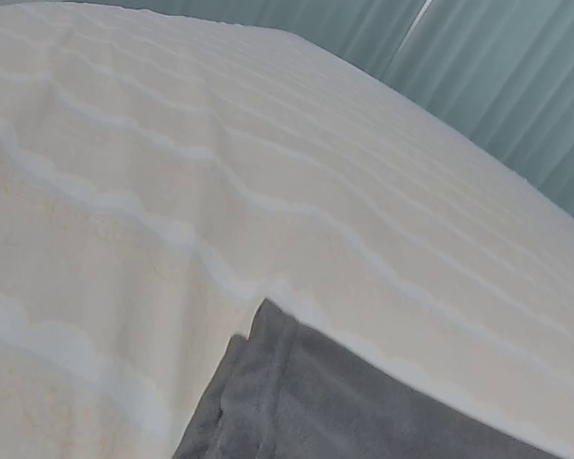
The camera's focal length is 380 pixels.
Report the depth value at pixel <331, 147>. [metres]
0.403 m
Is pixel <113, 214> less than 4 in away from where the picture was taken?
No
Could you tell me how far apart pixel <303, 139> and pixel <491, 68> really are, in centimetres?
138.8 cm
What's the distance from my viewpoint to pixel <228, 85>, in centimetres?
43.5 cm
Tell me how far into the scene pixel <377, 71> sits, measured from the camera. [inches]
61.4 in
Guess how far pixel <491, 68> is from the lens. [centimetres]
138.9 cm
